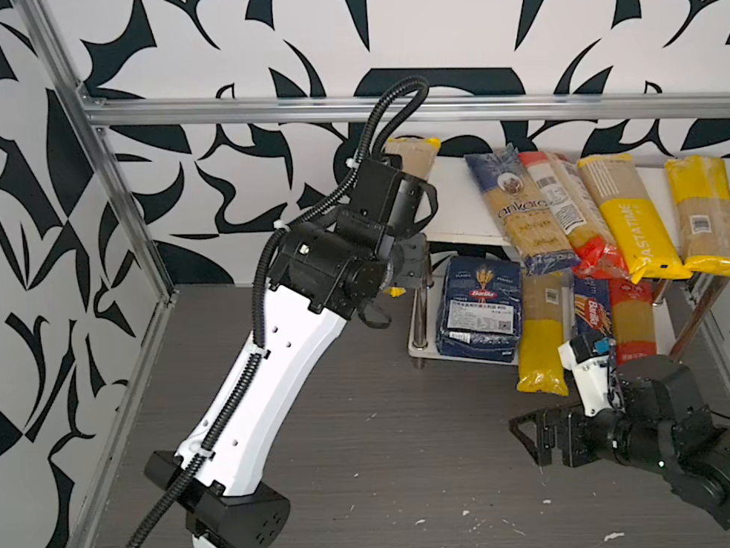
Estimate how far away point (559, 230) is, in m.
0.79
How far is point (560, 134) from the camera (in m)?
1.01
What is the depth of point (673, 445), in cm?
52.7
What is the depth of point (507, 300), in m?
1.03
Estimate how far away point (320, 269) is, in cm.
47.8
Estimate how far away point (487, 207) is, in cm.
86.7
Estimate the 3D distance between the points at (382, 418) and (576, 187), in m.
0.51
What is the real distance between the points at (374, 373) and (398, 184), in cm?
64.5
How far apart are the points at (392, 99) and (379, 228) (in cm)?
11.2
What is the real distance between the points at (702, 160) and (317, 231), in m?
0.70
